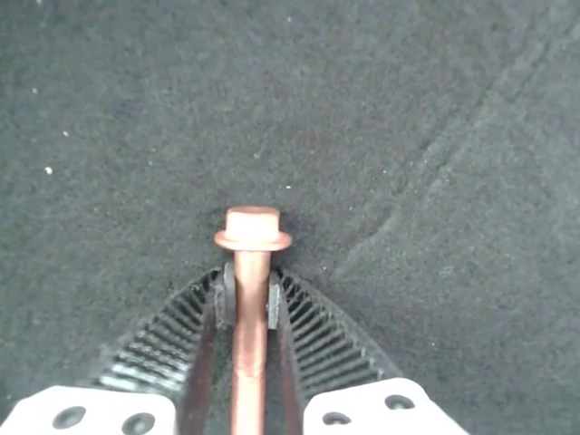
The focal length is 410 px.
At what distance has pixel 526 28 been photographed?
0.415 feet

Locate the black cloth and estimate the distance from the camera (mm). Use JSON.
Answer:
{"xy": [436, 109], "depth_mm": 133}

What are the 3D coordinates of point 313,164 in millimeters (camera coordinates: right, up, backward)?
(11, 16, -136)

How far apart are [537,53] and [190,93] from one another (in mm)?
109

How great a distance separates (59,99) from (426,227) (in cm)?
12.7

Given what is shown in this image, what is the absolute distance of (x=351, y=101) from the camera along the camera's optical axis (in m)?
0.133

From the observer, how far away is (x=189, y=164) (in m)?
0.137

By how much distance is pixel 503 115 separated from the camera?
0.132 m

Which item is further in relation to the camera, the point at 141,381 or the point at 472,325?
the point at 472,325

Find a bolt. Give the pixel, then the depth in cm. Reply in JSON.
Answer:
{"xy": [251, 239], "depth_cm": 11.7}

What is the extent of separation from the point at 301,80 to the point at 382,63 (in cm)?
2.6

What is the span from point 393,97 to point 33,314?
145 mm

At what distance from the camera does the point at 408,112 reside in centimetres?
13.3

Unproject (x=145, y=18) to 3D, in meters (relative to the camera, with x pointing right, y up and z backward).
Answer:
(-0.043, 0.061, -0.131)

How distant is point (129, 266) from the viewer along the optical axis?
5.68 inches

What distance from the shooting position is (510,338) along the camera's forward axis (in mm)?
142

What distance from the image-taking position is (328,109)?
13.3 centimetres

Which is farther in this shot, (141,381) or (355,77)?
(355,77)
